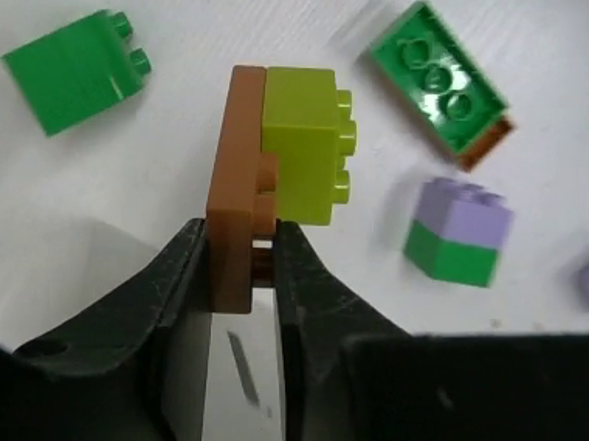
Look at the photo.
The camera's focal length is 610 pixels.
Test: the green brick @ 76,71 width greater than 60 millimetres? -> No.
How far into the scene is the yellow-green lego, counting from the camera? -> I'd estimate 146 millimetres.
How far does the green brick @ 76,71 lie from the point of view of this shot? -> Looks like 208 millimetres.
